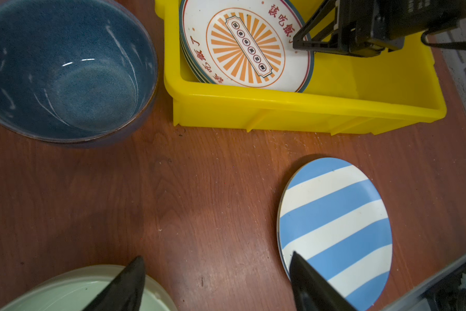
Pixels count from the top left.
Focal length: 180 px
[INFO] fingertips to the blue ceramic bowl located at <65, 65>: left: 6.6 inches; up: 3.6 inches; forward: 6.4 inches
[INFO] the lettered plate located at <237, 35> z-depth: 10.2 inches
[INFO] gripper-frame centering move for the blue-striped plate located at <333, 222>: right: 6.9 inches; down: 4.2 inches
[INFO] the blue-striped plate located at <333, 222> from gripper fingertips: 9.8 inches
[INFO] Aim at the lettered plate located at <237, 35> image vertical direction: up
